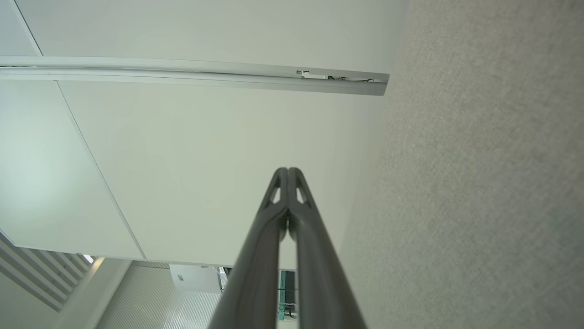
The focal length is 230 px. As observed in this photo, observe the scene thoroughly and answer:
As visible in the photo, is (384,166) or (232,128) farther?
(232,128)

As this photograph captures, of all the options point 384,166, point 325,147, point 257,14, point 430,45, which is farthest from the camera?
point 325,147

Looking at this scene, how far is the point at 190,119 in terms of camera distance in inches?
28.62

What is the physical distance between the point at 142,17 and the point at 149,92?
20.2 cm

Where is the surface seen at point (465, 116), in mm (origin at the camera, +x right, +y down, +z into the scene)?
(138, -36, 174)

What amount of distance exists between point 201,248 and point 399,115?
111.6 cm

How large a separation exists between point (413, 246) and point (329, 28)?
542 millimetres

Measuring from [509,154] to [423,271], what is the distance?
136 millimetres

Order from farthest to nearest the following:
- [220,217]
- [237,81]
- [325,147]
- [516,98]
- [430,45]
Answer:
[220,217] → [325,147] → [237,81] → [430,45] → [516,98]

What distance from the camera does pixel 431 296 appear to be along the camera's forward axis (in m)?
0.20

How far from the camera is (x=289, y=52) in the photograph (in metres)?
0.60

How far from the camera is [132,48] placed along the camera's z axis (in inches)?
23.98

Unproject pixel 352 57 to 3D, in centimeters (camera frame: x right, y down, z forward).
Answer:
(16.7, -28.3, 60.2)

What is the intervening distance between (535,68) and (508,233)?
0.328 ft

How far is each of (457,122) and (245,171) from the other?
725 millimetres

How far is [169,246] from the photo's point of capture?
3.625 feet

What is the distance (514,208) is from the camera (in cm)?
13.1

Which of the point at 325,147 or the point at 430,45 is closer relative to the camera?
the point at 430,45

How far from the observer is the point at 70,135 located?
0.76m

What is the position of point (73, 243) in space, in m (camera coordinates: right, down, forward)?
(-1.126, 0.421, 1.106)

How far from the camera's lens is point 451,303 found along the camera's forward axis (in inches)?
6.96

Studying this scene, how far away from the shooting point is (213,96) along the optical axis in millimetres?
683
